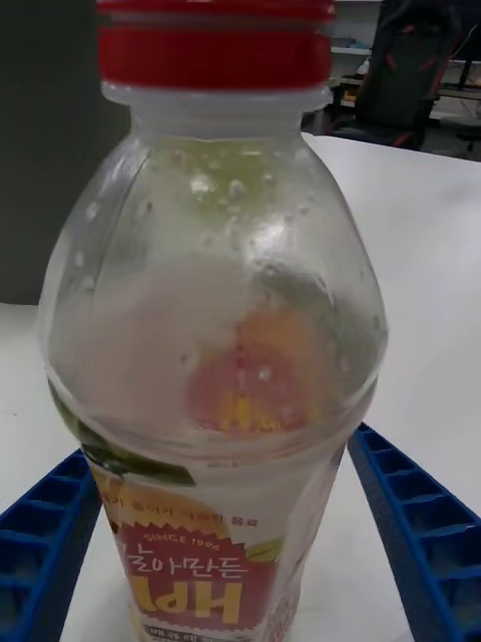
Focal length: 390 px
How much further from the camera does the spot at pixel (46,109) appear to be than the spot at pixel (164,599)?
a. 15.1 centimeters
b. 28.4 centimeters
a. 15.1 centimeters
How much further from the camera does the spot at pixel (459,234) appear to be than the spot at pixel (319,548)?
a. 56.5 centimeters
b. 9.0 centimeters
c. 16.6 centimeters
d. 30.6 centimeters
d. 30.6 centimeters
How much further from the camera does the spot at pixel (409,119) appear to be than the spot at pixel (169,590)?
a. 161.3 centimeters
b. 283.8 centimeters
b. 283.8 centimeters
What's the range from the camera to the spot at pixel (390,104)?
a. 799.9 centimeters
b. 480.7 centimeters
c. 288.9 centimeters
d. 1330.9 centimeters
c. 288.9 centimeters
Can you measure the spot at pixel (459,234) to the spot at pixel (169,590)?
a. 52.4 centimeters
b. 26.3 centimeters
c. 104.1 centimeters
a. 52.4 centimeters
